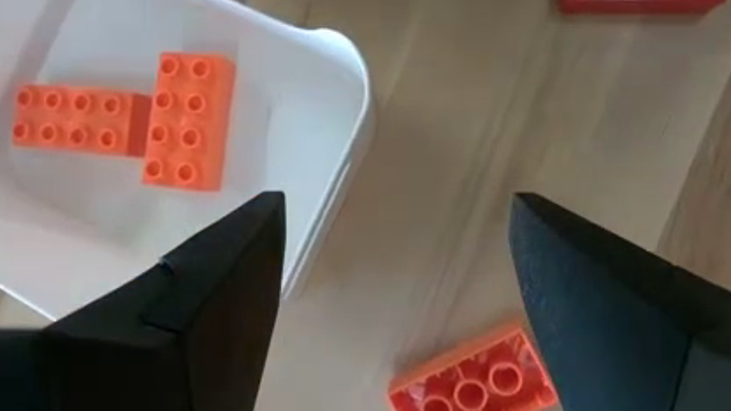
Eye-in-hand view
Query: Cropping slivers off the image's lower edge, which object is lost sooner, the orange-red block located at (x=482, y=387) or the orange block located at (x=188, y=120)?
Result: the orange-red block
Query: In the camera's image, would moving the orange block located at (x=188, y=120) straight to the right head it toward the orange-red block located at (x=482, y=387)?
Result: yes
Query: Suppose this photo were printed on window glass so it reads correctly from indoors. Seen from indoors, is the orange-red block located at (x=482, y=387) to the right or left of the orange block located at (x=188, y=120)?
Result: right
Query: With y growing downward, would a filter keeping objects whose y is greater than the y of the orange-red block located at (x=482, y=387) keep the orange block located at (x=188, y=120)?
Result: no
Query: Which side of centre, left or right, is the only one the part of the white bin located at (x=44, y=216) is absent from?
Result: right
